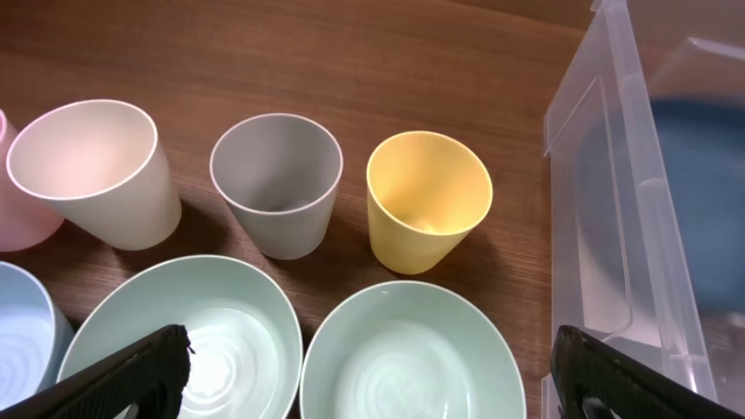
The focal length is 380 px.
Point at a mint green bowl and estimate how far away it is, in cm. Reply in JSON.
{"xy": [410, 360], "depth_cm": 24.9}
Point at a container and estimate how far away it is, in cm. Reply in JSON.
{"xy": [660, 52], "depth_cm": 32.8}
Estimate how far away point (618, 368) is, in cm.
7.1
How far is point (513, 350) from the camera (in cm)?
26.0
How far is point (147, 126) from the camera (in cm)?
23.5
